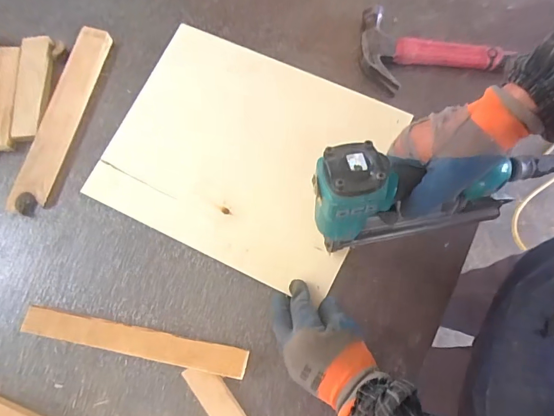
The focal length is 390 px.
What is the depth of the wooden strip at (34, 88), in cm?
56.5
